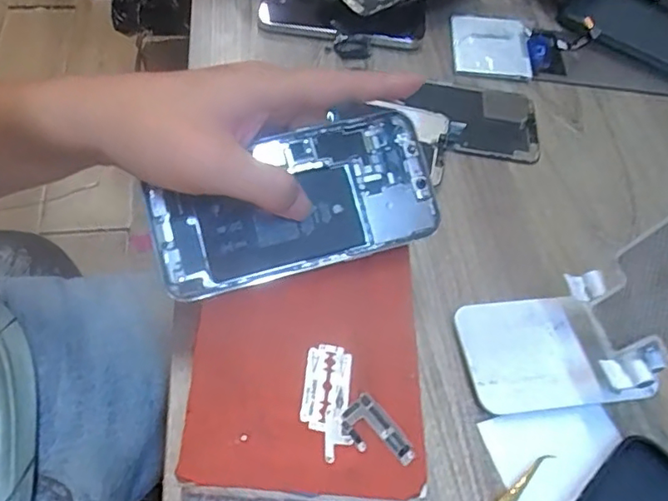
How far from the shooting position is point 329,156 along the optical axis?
32.0 cm

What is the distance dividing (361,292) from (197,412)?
0.109m

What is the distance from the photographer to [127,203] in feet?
4.020

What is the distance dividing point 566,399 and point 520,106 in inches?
9.17

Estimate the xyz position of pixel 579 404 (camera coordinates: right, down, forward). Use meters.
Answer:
(0.137, 0.085, 0.339)

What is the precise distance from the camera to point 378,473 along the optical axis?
0.894 feet

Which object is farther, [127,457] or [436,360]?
[127,457]

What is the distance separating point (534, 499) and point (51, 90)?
32.5cm

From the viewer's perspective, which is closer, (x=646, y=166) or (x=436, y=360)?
(x=436, y=360)

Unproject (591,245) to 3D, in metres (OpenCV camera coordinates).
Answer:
(0.177, -0.005, 0.411)

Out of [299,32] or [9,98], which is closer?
[9,98]

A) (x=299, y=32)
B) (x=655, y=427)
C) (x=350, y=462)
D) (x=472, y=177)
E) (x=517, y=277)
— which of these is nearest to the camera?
(x=350, y=462)

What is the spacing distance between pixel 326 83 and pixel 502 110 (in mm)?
216

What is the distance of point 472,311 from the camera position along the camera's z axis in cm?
35.7

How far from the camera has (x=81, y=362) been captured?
0.445 metres

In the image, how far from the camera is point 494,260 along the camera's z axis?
38.9 cm

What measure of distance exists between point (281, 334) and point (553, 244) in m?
0.213

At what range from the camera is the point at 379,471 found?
0.897 feet

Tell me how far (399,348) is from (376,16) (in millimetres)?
290

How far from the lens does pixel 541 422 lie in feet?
1.083

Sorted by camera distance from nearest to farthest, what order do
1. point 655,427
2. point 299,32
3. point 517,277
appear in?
point 655,427 → point 517,277 → point 299,32

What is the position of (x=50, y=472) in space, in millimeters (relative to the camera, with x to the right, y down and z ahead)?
(-204, 159, 407)

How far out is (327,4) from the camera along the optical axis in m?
0.508
